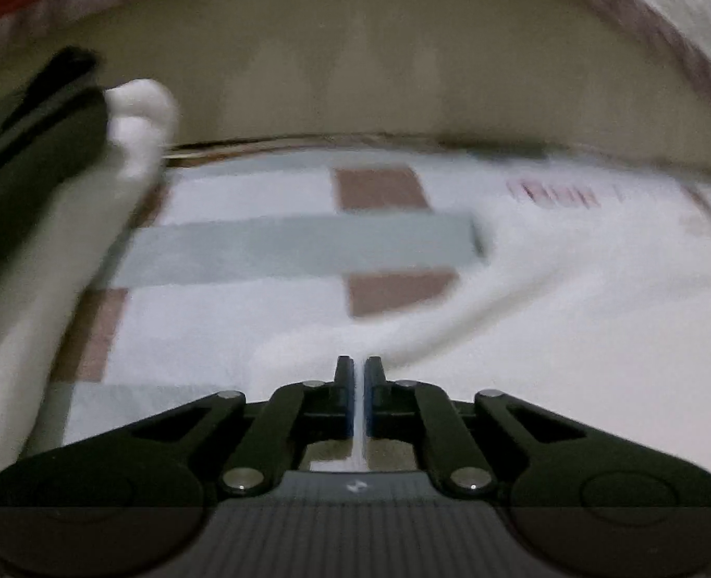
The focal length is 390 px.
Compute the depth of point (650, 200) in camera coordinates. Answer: 0.307 m
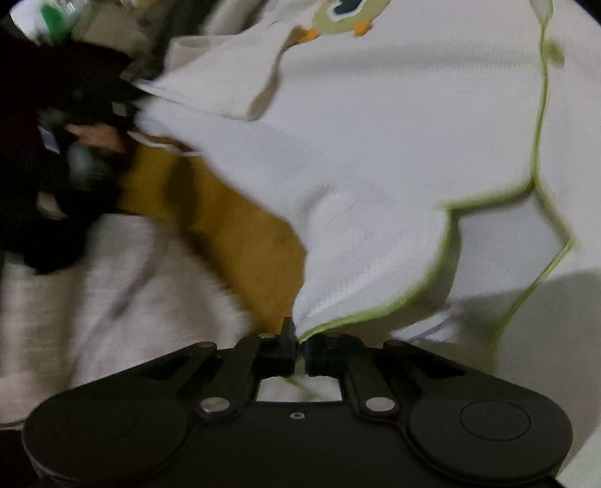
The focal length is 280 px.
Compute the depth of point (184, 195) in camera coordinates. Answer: 0.346 m
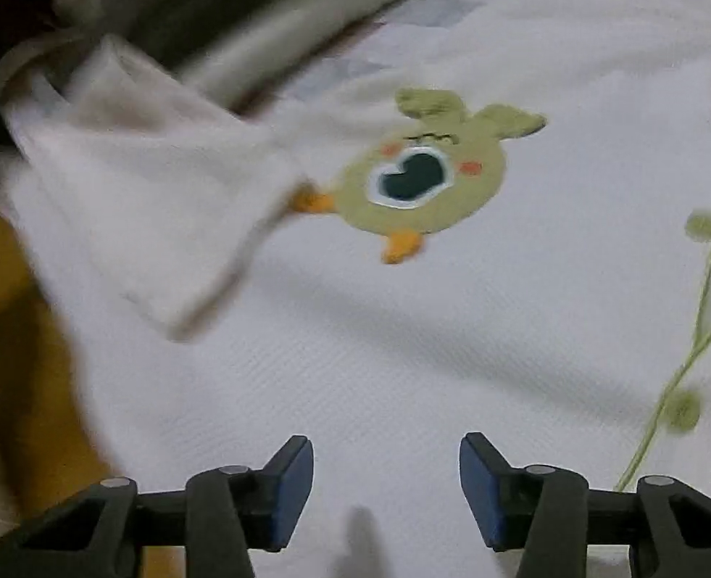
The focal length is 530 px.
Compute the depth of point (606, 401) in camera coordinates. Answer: 0.174 m
